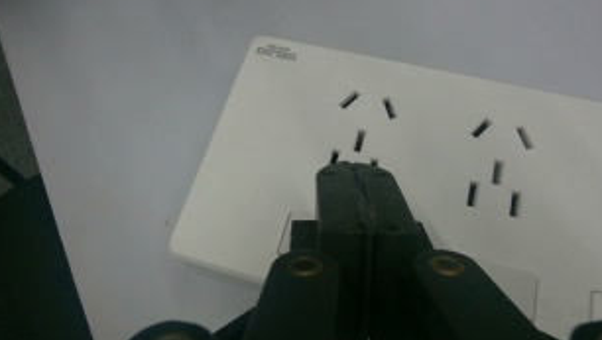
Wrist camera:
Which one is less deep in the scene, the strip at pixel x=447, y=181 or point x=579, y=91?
The strip at pixel x=447, y=181.
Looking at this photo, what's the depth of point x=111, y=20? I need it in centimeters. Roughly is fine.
20 cm.
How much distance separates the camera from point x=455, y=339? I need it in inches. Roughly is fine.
2 in.
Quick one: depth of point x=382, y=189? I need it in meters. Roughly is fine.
0.09 m.
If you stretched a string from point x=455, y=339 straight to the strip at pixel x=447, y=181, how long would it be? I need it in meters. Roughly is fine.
0.08 m.
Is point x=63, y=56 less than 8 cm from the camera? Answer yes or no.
No.
